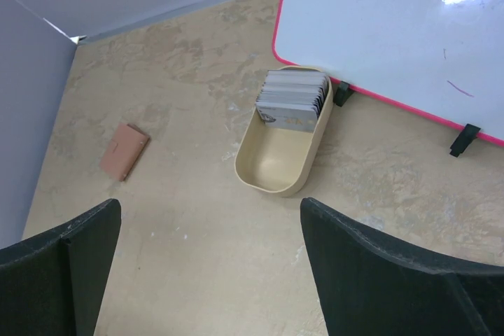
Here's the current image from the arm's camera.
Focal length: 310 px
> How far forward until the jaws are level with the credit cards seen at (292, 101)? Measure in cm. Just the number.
25.2
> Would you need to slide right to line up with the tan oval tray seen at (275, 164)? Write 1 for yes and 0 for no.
1
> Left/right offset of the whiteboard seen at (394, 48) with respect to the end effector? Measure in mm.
right: 216
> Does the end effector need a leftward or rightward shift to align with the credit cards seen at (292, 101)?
right
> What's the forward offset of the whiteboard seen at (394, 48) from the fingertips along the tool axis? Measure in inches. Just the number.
10.0
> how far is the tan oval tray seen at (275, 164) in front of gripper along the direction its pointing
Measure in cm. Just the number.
21.5
